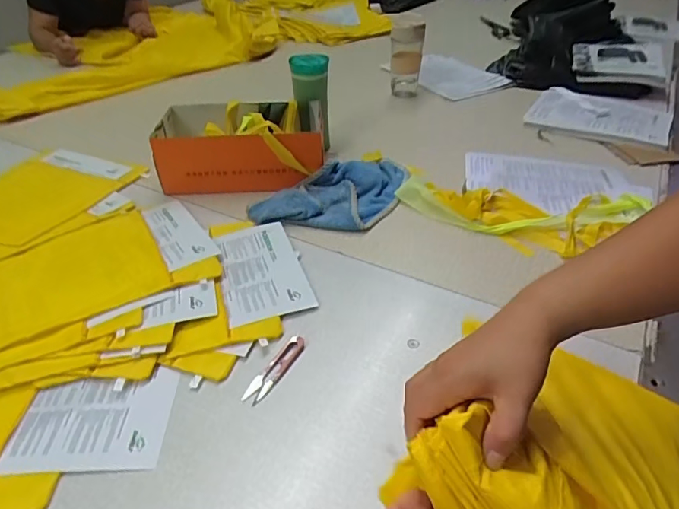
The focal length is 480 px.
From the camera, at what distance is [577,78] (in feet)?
4.689

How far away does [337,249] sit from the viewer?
757mm

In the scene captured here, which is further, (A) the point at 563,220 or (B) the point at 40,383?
(A) the point at 563,220

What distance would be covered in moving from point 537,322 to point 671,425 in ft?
0.843

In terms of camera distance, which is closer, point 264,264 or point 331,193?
point 264,264

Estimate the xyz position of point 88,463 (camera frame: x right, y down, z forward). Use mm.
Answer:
(-253, 211, 477)

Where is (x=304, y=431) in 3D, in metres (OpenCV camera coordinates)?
(-0.037, 0.188, 0.506)

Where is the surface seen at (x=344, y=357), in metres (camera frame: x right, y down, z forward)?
(0.006, 0.127, 0.586)

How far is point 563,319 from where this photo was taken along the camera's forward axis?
1.150 feet

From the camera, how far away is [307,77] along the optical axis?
0.911 metres

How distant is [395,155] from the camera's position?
1.588 m

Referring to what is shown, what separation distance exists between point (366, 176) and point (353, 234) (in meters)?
0.146

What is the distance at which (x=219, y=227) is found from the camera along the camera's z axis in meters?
0.794

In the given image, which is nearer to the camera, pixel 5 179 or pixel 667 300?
pixel 667 300

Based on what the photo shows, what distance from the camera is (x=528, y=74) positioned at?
1.496m

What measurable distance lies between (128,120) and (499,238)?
1041mm

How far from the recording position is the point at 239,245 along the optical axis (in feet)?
2.454

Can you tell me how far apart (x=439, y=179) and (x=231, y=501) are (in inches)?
56.69

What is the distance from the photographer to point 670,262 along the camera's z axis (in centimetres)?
35.9

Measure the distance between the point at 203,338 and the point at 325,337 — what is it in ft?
0.504

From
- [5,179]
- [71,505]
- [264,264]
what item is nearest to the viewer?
[71,505]

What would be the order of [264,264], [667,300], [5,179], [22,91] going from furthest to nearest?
[22,91] > [5,179] > [264,264] > [667,300]

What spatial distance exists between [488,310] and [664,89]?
1.222 metres
